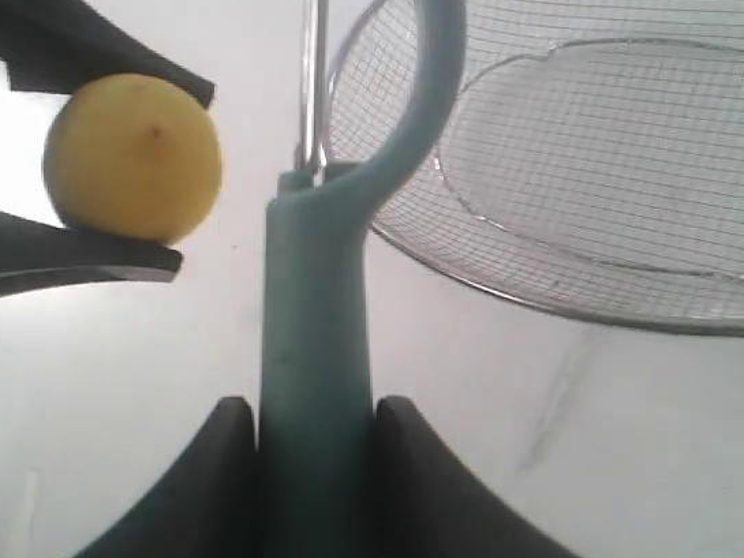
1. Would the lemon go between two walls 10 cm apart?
Yes
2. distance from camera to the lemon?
Approx. 19.6 cm
